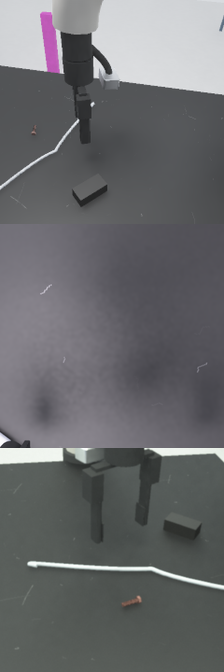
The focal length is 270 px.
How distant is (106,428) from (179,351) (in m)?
0.06

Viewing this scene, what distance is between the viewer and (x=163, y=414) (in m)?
0.15

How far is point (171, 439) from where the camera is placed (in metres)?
0.15

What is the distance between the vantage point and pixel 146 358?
0.15m

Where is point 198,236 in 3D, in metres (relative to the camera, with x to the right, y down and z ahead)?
(0.046, -0.053, 0.147)

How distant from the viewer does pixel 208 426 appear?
153mm

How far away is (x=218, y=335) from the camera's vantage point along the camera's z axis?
0.15 m

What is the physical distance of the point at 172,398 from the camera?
0.496ft

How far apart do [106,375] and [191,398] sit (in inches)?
1.90

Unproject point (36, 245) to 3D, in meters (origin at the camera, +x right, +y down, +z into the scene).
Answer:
(-0.040, -0.048, 0.143)

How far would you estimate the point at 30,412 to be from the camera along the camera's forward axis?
0.15 metres

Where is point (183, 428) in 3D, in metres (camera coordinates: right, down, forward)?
(0.040, 0.051, 0.152)

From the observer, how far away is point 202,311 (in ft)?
0.49

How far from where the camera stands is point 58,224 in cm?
14.3
